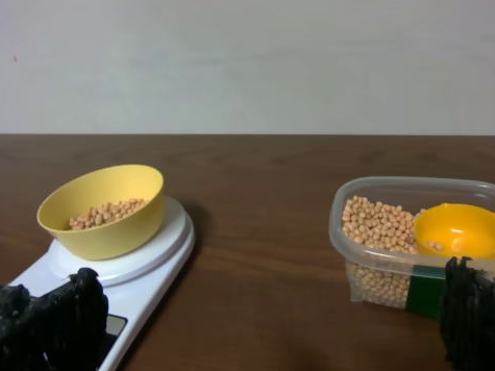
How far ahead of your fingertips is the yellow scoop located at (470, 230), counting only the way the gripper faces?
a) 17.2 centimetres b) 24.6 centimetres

a

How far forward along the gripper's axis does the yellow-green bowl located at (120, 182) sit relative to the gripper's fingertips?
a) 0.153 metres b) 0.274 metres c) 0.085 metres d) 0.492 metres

b

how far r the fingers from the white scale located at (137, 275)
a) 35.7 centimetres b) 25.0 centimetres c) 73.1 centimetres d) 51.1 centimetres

b

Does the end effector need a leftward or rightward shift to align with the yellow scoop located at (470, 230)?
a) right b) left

a

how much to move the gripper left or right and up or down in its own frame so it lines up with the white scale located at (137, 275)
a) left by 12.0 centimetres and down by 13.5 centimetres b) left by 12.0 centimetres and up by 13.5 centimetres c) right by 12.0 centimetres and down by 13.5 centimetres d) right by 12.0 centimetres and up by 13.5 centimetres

a

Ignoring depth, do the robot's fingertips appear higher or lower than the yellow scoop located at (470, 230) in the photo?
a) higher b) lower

b

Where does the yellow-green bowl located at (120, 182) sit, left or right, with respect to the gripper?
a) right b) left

b

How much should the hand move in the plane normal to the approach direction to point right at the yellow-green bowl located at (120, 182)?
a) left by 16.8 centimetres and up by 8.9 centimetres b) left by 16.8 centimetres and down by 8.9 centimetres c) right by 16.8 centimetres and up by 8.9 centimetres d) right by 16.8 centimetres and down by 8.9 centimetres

b

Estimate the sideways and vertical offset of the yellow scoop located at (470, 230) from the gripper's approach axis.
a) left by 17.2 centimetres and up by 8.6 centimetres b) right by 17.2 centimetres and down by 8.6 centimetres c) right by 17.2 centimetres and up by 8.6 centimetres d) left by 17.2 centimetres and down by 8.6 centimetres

b

